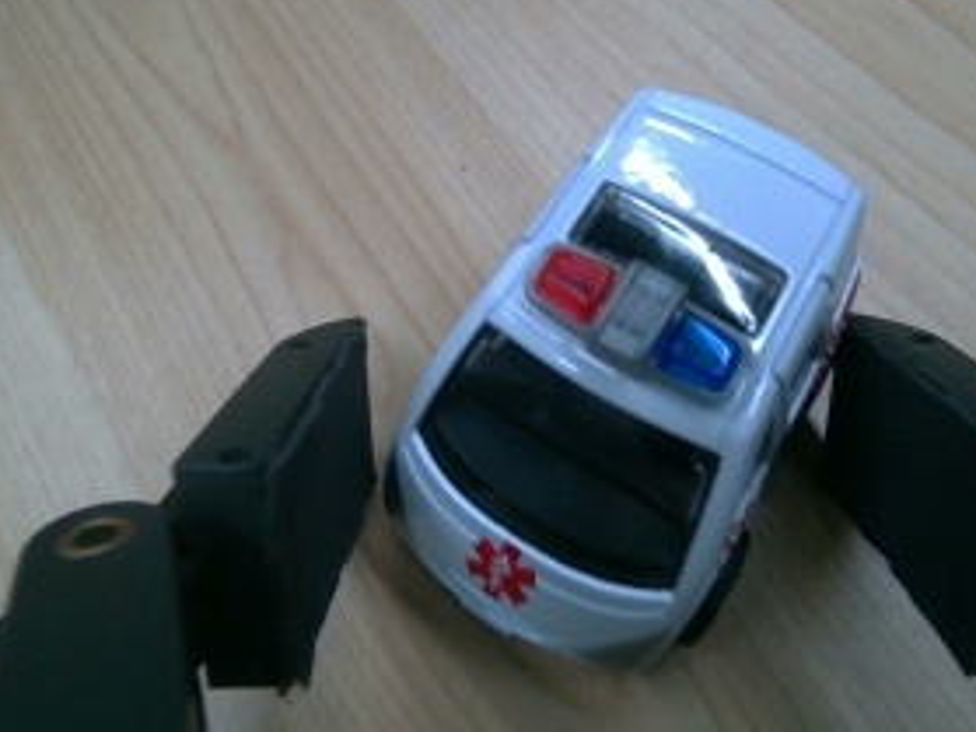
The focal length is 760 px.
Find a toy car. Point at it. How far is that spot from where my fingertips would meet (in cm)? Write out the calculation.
Where the fingertips would meet: at (593, 356), depth ≈ 11.2 cm
Toy car: at (631, 369), depth ≈ 7.3 cm
Ahead = object depth - fingertip depth = 7.3 - 11.2 = -3.9 cm
Right of the fingertips ≈ 0.1 cm
Down from the fingertips ≈ -0.1 cm
Straight-line distance = √(ahead² + right² + down²) = √((-3.9)² + 0.1² + (-0.1)²) = 3.9 cm
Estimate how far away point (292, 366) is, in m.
0.078
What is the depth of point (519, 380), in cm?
7.4
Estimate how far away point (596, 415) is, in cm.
7.2
